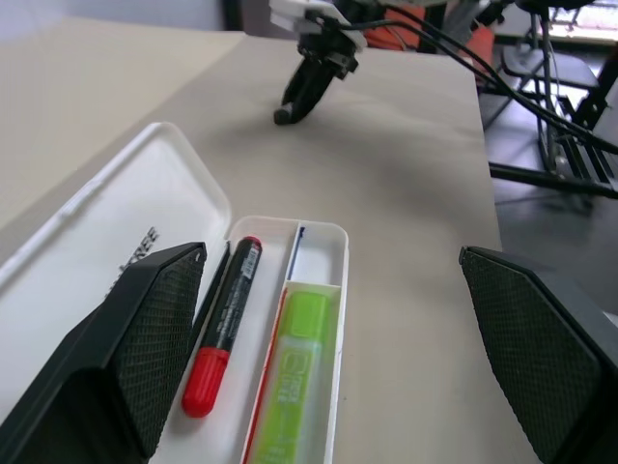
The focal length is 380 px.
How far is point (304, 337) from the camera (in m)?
0.22
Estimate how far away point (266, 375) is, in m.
0.21
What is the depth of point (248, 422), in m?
0.21
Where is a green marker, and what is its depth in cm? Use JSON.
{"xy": [282, 442], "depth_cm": 18.3}
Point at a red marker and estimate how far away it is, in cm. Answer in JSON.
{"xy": [209, 366], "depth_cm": 20.6}
